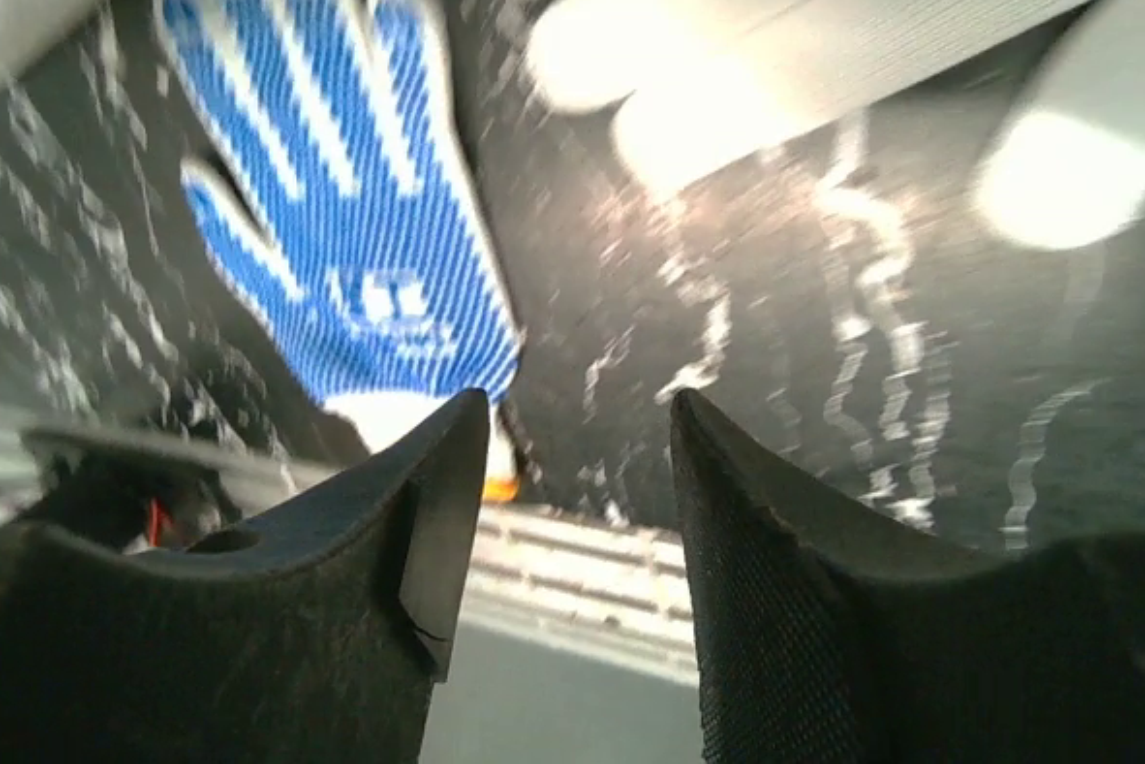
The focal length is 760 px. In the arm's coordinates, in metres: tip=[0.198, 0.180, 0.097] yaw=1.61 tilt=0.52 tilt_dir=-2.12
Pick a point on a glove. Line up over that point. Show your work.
Glove: at (361, 260)
Spot straight below the gripper: (716, 225)
Offset right in the image ≈ -0.128 m
Offset up in the image ≈ -0.040 m
Image right, in the arm's axes = (cos(yaw), sin(yaw)) = (cos(1.61), sin(1.61)) = (-0.039, 0.999)
Image up, in the arm's axes = (-sin(yaw), cos(yaw)) = (-0.999, -0.039)
Move = offset right × image right + offset up × image up = -0.128 × (-0.039, 0.999) + (-0.040) × (-0.999, -0.039) = (0.045, -0.126) m
Target = tip + move = (0.198, 0.180) + (0.045, -0.126) = (0.243, 0.054) m
Distance to move = √(0.045² + (-0.126)²) = 0.134 m
Lined up already (within 0.02 m)? 0.134 ≥ 0.02, so no
